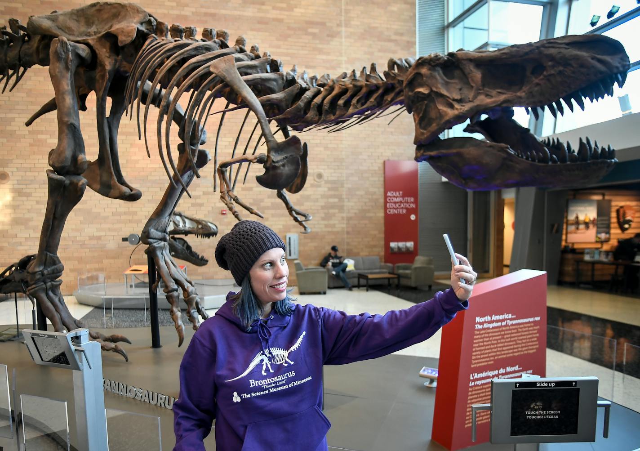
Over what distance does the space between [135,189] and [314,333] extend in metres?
3.19

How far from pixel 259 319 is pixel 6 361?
422cm

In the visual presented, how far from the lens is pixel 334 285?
1070 centimetres

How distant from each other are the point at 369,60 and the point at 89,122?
681 cm

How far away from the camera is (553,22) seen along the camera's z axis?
8.96 m

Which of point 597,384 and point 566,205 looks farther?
point 566,205

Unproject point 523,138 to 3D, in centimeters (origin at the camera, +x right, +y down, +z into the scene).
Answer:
(112, -48, 246)

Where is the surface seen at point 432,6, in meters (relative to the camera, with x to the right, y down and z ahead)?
(3.03, -5.90, 12.04)

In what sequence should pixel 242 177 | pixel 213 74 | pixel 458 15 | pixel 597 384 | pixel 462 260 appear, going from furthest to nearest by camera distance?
pixel 458 15, pixel 242 177, pixel 213 74, pixel 597 384, pixel 462 260

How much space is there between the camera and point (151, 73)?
12.6 ft

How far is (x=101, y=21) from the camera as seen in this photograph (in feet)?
13.4

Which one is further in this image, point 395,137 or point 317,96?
point 395,137

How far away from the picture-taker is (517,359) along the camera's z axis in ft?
9.79

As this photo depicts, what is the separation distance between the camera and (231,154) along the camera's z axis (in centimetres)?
1025

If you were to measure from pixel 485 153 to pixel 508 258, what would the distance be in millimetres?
12781

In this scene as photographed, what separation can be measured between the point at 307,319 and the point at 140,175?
928 cm

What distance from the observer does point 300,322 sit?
1514mm

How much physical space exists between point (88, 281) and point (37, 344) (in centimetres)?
758

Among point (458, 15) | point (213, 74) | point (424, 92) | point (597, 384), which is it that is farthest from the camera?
point (458, 15)

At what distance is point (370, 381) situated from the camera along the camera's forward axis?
13.1 ft

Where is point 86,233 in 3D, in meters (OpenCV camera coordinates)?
(-5.10, 0.17, 9.72)

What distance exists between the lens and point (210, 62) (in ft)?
10.8

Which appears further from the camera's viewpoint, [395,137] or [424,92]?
[395,137]
